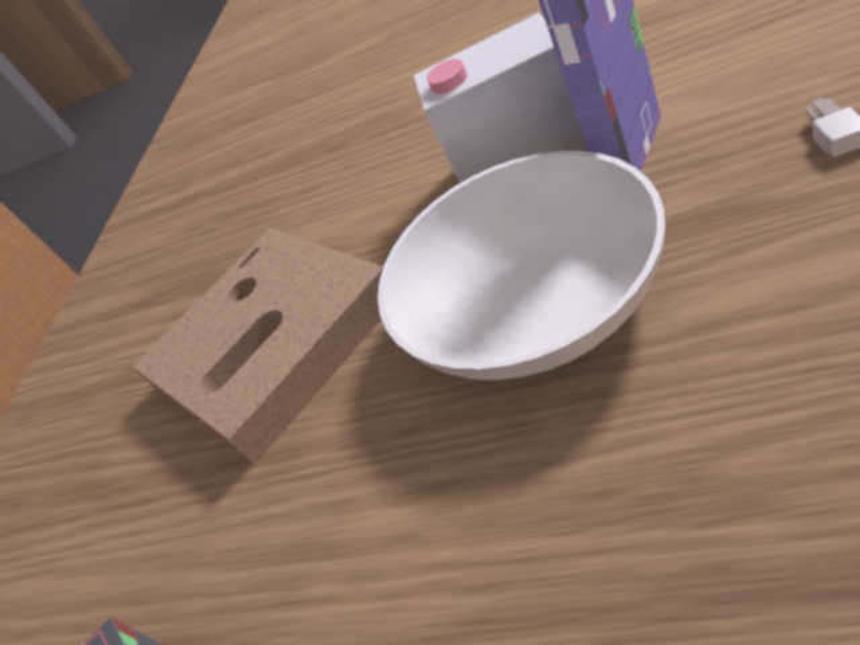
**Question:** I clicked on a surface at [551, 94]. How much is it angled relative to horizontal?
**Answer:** about 90 deg

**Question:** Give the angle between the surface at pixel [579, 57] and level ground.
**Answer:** about 90 deg

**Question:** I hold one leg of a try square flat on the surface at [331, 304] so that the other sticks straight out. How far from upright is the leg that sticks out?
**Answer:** about 0 deg

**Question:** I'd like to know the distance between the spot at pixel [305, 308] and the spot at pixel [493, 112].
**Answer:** about 6 in

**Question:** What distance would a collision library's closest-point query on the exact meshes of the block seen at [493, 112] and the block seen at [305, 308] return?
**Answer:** about 3 in

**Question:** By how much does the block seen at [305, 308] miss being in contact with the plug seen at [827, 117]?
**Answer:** about 9 in

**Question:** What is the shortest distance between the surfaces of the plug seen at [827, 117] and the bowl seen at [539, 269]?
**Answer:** about 3 in

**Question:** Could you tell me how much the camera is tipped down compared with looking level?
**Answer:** about 41 deg

